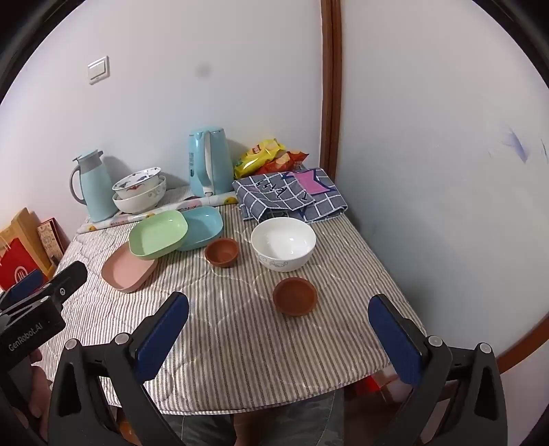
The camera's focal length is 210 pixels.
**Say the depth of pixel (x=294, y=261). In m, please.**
Its depth is about 0.359 meters.

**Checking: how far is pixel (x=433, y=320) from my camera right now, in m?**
Around 0.382 meters.

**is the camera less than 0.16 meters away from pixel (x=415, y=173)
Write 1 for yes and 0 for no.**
0

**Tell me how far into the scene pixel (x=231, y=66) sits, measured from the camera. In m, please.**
The depth is 0.514 meters.

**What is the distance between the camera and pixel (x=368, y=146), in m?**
Estimated at 0.557 meters.

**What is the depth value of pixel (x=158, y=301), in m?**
Close to 0.343 meters.

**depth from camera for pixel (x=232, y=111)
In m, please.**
Maybe 0.615 meters.

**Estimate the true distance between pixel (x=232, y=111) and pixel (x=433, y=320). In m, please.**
My estimate is 0.851 meters.

